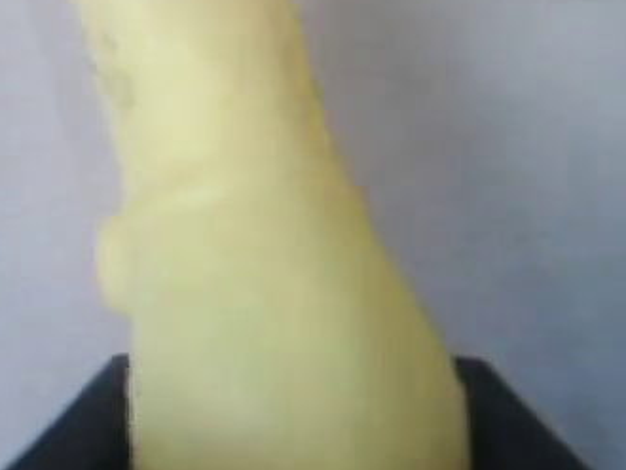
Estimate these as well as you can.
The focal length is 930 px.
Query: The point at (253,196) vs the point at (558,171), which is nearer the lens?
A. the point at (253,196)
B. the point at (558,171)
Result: A
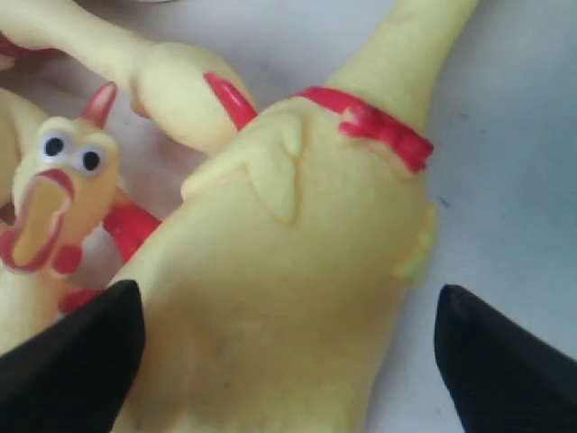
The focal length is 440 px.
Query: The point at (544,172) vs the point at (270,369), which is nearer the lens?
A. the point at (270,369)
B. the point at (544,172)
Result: A
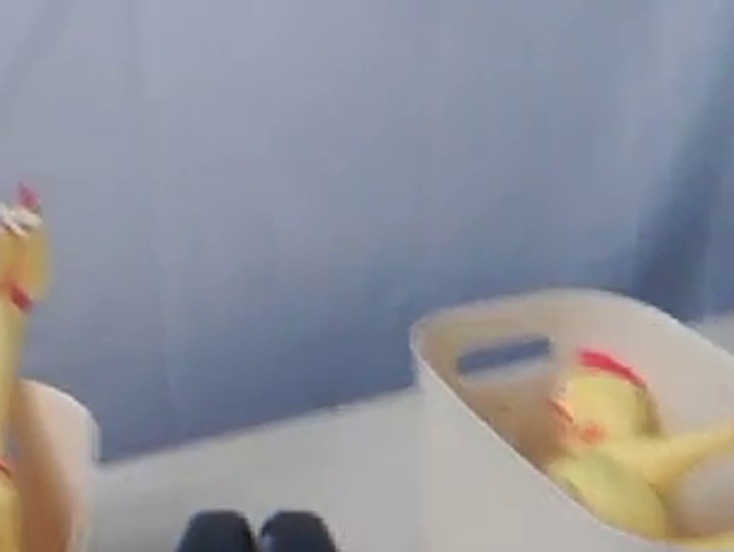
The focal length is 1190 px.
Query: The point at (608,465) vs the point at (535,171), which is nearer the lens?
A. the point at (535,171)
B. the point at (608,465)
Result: B
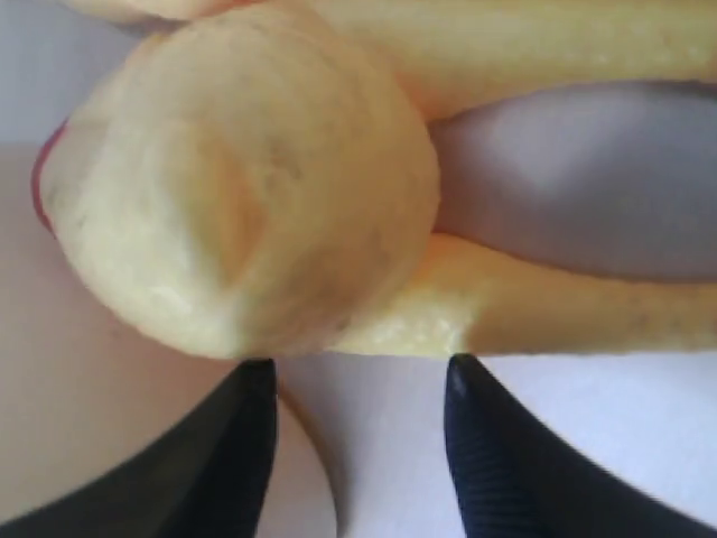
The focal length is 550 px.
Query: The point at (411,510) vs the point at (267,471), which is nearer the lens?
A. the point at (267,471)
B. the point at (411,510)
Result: A
